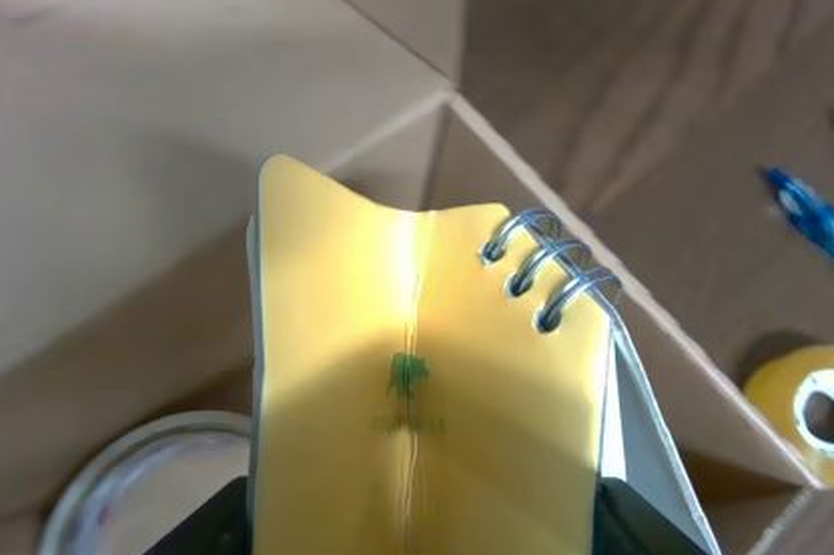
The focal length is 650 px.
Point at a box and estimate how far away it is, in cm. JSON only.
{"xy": [23, 159], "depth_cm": 17.0}
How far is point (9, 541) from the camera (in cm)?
21.0
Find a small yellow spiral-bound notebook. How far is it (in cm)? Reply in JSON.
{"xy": [438, 341], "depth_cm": 11.3}
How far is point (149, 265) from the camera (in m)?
0.15
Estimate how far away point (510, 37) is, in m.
0.31
